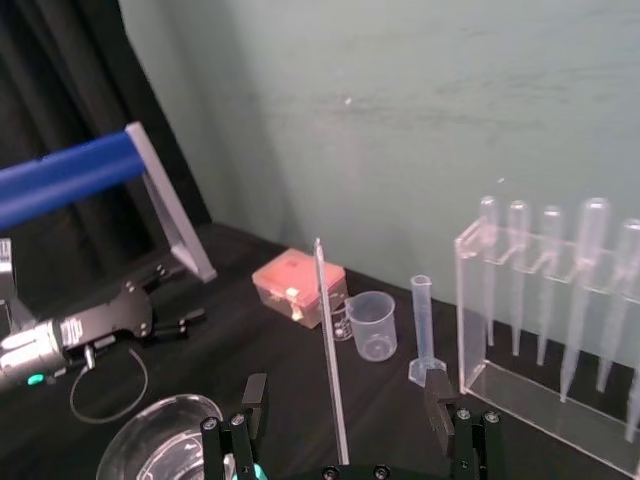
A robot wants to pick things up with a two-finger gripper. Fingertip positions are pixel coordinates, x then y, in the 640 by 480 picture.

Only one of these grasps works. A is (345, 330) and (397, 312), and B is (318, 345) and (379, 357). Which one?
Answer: A

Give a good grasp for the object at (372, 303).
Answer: [[343, 321], [402, 331]]

